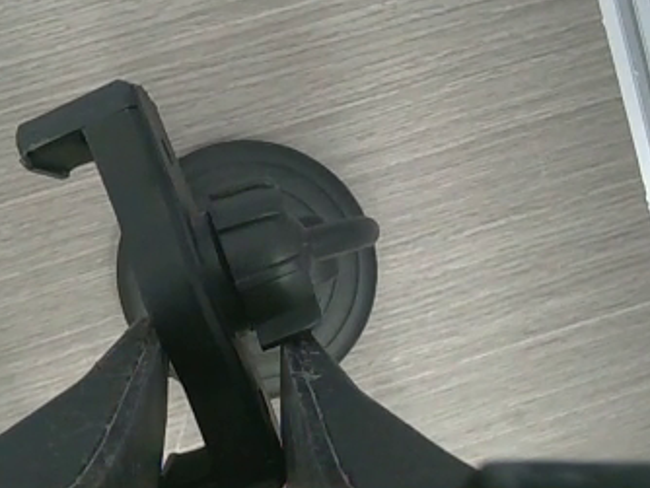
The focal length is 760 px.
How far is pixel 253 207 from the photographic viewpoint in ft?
0.432

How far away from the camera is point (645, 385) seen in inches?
14.79

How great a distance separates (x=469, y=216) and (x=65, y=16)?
20.1cm

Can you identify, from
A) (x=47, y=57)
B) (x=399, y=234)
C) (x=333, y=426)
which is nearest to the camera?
(x=333, y=426)

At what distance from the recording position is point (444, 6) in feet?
1.159

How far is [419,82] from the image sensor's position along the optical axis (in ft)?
1.153

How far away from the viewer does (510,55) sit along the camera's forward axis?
360mm

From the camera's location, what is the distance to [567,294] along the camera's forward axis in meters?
0.367

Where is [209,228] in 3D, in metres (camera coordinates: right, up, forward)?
(-0.020, 0.003, 0.131)

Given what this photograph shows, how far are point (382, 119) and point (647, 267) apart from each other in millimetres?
144

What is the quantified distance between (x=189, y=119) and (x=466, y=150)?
126mm

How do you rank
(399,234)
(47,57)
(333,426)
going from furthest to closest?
(399,234), (47,57), (333,426)

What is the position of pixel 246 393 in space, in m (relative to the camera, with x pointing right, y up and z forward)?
(-0.013, -0.025, 0.128)

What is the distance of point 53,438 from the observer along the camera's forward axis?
0.277 ft

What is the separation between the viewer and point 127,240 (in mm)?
126

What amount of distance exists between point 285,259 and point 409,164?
0.228 metres

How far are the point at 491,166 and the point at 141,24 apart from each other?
0.557ft

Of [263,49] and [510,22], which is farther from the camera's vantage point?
[510,22]

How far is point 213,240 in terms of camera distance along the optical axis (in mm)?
131

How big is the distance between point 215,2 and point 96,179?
94 mm

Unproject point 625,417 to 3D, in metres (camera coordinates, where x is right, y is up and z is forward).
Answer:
(0.140, -0.081, 0.374)

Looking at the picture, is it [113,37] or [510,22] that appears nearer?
[113,37]

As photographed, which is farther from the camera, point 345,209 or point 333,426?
point 345,209
